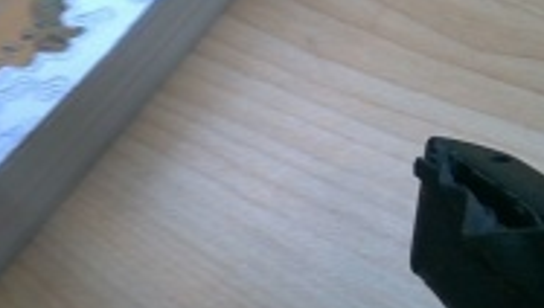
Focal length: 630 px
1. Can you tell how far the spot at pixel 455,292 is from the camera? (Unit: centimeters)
Looks like 9.1 centimeters.
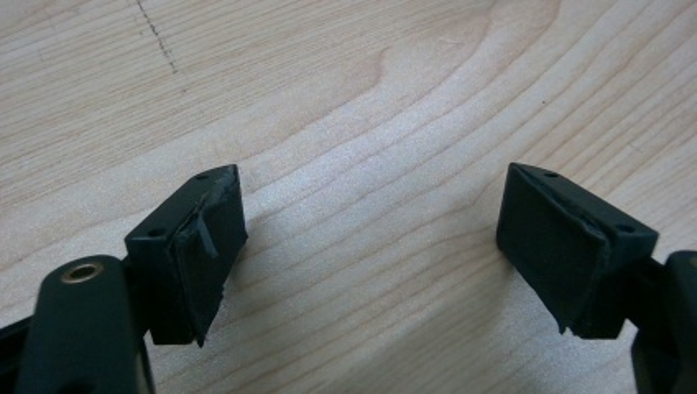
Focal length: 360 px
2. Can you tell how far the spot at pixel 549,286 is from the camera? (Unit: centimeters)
Looks like 7.5 centimeters.
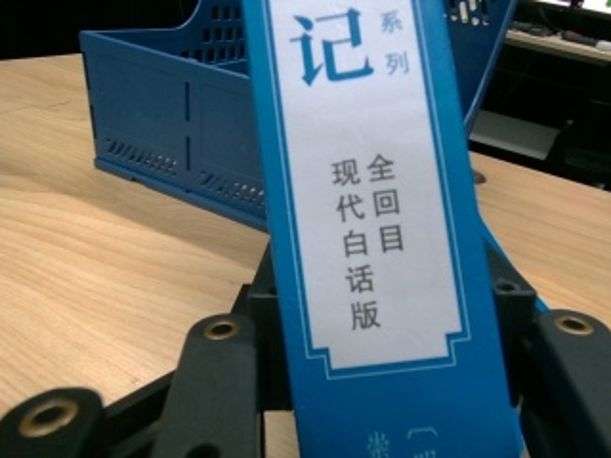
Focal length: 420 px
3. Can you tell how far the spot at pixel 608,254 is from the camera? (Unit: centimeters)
Looks like 31.6 centimeters.
